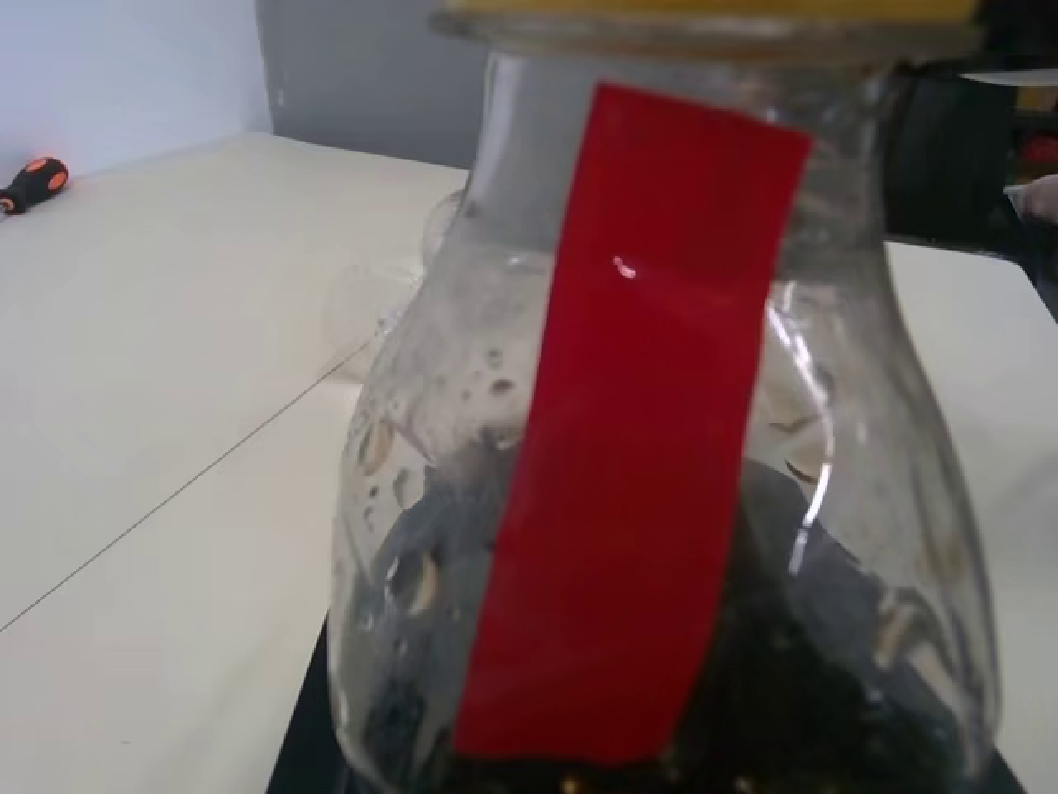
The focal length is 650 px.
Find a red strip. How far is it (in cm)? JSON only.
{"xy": [615, 533], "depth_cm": 6.7}
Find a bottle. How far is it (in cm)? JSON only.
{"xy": [655, 533], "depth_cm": 6.7}
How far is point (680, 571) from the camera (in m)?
0.066
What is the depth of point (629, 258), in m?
0.071
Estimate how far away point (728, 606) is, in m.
0.066
